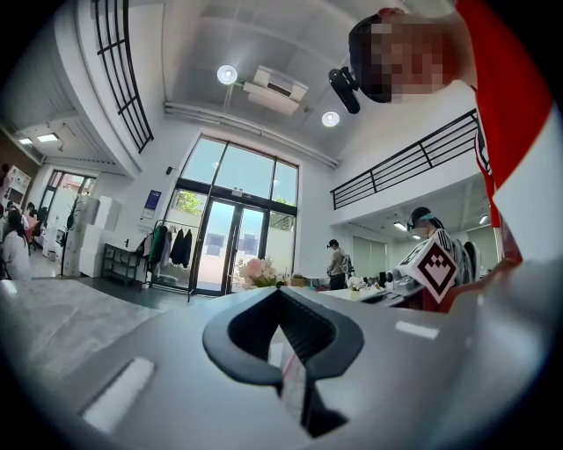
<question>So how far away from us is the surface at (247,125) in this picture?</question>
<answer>329 centimeters</answer>
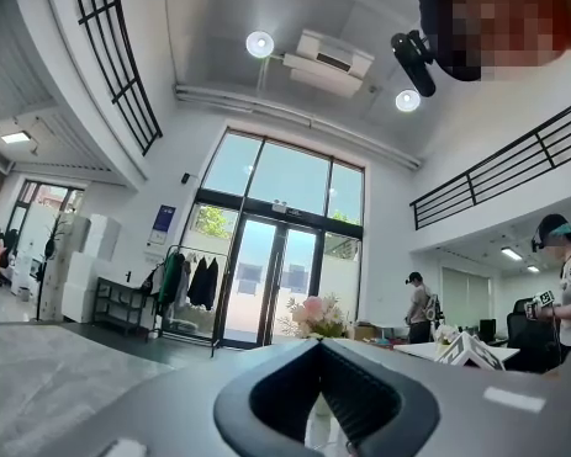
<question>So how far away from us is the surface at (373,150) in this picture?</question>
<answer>415 centimeters</answer>
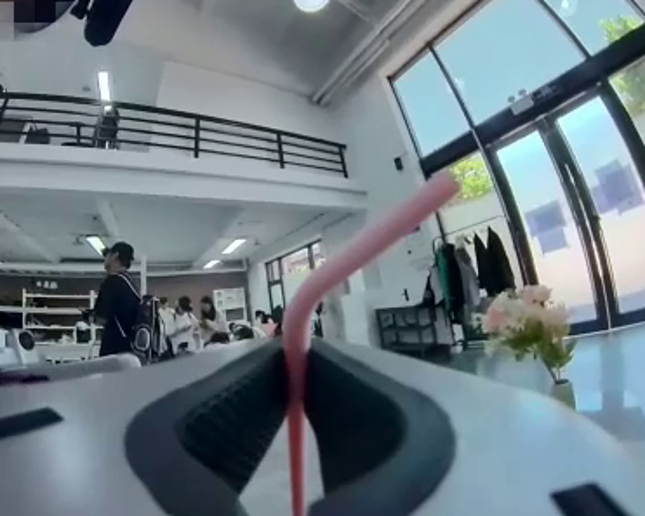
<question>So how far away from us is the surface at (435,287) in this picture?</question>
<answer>307 centimeters</answer>
